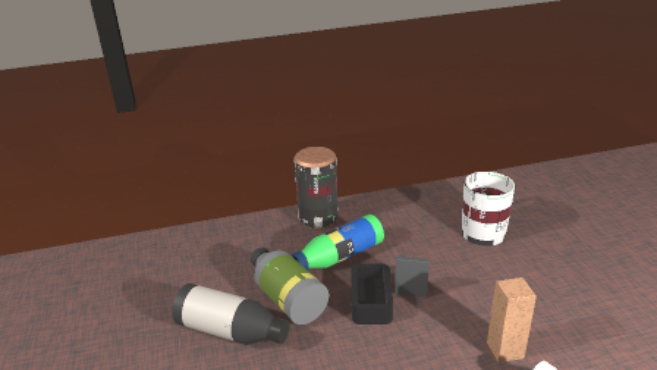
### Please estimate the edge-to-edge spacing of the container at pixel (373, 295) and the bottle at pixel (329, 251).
3.4 cm.

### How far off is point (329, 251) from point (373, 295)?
9.2 cm.

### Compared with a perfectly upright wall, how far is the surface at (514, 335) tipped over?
0°.

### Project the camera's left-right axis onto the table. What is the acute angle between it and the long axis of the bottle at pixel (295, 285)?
54°.

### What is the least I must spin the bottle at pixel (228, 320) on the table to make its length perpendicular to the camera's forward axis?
22°.

